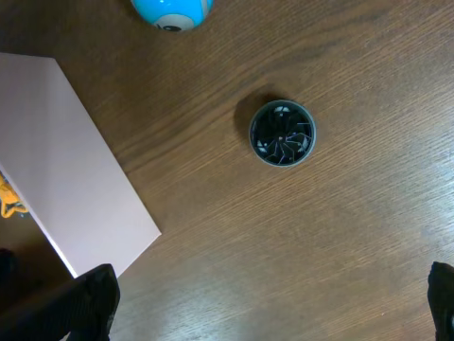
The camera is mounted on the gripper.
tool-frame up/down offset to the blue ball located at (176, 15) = 0.080 m up
